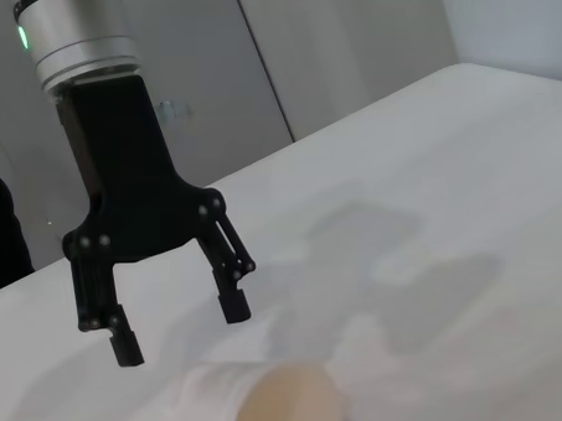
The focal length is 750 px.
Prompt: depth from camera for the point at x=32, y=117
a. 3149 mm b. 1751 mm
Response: b

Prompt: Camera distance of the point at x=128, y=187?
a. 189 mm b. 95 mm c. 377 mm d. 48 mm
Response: c

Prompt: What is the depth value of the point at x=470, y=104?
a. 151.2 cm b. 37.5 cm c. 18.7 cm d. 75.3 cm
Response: d

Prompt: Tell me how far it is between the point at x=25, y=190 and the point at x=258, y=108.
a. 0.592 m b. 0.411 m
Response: a

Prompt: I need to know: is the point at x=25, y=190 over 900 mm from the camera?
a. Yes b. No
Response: a

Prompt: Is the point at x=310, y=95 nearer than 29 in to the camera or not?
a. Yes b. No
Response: b

